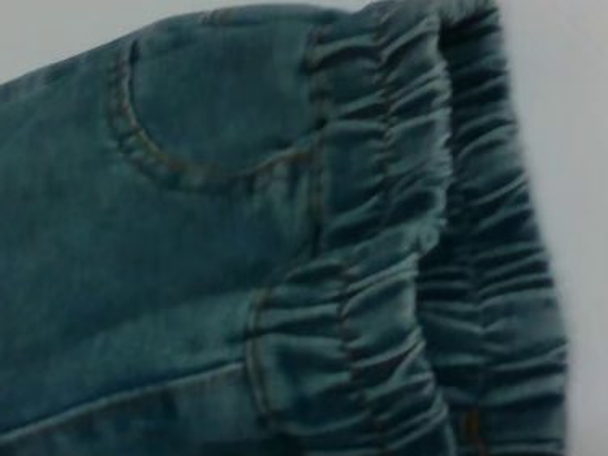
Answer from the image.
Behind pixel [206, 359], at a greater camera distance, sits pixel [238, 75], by 7.5 centimetres.
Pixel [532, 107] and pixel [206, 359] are 10.8 centimetres apart.
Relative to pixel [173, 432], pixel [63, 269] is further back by 7.3 centimetres.
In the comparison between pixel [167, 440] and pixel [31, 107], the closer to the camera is pixel [167, 440].
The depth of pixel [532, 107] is 26.2 centimetres.
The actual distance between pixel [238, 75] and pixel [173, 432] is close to 12.1 centimetres.
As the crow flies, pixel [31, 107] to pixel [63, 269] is 7.6 centimetres.
